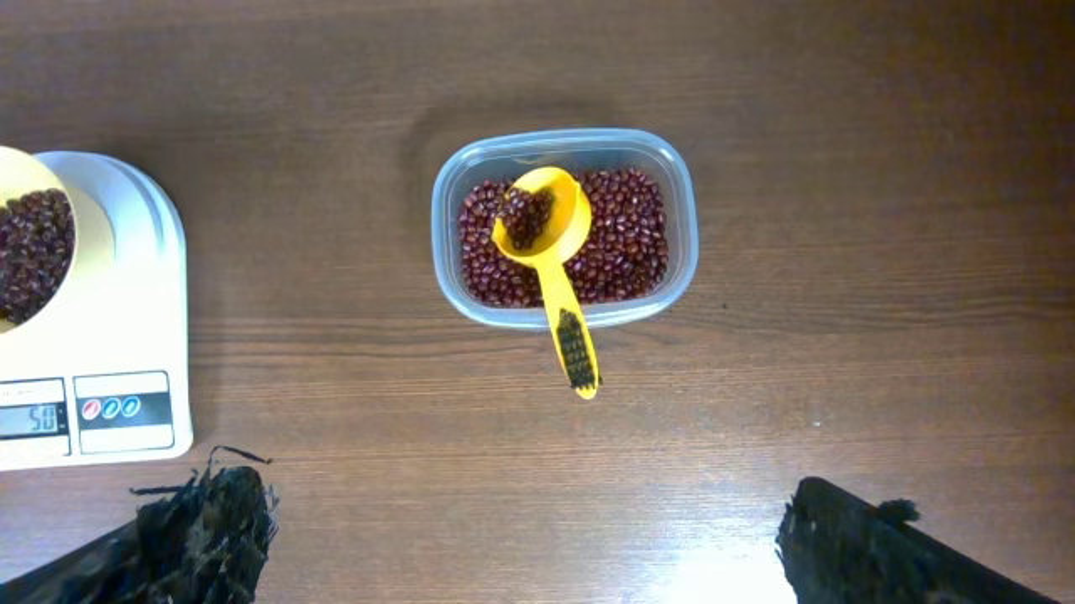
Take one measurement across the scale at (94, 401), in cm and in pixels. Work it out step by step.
Actual span ≈ 21.6 cm
Edge pixels: (96, 155), (96, 462)
Apparent span = 462 - 155 = 307 px
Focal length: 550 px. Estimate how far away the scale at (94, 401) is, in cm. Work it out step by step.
Depth = focal length × actual span / apparent span = 550 × 21.6 / 307 = 38.7 cm
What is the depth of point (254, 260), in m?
0.409
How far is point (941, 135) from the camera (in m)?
0.410
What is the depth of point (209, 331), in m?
0.403
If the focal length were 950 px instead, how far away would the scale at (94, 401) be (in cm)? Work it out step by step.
Depth = focal length × actual span / apparent span = 950 × 21.6 / 307 = 66.8 cm
